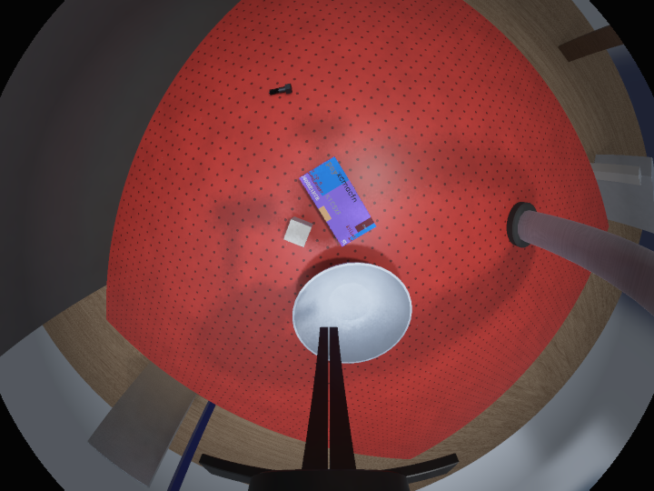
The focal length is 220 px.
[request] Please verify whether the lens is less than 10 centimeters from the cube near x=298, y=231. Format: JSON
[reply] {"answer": false}
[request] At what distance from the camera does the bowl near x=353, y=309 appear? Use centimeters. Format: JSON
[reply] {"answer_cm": 36.6}
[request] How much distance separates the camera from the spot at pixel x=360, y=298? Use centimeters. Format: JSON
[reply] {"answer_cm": 36.0}
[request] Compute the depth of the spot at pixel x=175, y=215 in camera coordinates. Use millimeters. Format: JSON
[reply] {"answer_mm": 330}
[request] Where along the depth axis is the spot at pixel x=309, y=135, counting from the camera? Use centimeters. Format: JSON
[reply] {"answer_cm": 30.0}
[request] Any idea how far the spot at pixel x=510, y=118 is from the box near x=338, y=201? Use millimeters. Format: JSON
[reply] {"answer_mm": 382}
